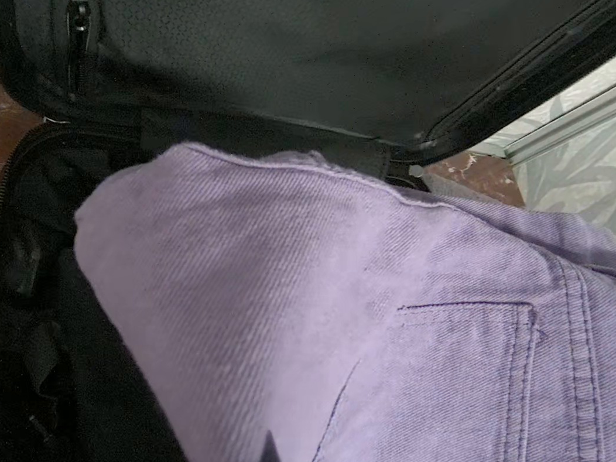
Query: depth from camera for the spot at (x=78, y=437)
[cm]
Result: Close to 22.0 cm.
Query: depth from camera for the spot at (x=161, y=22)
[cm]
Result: Close to 21.0 cm.
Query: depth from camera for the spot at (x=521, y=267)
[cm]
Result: Close to 23.2 cm.
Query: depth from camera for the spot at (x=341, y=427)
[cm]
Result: Close to 17.1 cm.
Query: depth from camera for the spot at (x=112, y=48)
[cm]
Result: Close to 21.9 cm.
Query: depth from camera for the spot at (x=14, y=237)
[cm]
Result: Close to 20.2 cm.
